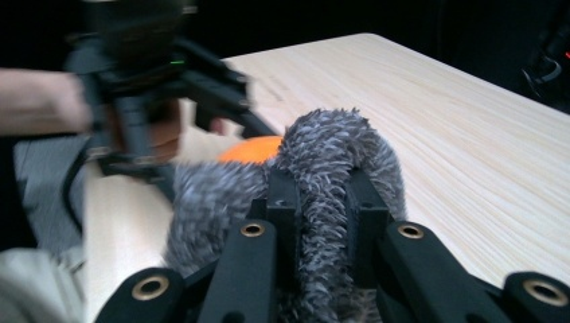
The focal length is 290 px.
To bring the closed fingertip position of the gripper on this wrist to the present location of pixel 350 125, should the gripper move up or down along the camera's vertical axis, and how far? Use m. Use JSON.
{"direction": "up", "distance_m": 0.018}

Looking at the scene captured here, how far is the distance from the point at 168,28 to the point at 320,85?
33.1cm

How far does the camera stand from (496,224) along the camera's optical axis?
0.265 metres

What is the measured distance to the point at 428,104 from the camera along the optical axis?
432 millimetres

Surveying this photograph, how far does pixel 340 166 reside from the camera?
0.286 ft

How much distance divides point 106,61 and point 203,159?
172 mm

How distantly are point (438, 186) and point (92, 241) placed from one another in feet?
1.089

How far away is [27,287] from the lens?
1.018ft

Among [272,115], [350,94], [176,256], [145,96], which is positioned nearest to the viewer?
[176,256]

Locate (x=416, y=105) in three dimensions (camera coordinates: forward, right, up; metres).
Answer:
(0.430, 0.194, 0.082)

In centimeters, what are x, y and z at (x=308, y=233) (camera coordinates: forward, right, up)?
(8.1, 0.7, -2.0)

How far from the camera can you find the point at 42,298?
30.3 cm

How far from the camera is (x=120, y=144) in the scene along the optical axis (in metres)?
0.182

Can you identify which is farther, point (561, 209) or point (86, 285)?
point (561, 209)

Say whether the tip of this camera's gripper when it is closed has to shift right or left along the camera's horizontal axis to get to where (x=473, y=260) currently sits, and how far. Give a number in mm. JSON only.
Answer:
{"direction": "right", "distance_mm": 146}

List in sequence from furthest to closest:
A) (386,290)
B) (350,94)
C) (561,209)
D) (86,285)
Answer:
(350,94)
(561,209)
(86,285)
(386,290)

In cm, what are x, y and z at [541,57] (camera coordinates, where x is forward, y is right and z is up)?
(138.0, 121.8, 49.4)

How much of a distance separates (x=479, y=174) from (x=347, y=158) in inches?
11.73

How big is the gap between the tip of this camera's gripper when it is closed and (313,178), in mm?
28

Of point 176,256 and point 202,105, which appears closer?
point 176,256

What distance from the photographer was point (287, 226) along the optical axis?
73 mm

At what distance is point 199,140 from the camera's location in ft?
1.185

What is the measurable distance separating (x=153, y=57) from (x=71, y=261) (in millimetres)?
291

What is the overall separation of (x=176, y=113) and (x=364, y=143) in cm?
17.7

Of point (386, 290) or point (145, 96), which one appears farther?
point (145, 96)

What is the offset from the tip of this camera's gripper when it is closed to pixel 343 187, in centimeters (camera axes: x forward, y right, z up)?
(-2.8, 0.8, -0.1)

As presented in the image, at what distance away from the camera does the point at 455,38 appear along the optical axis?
55.01 inches
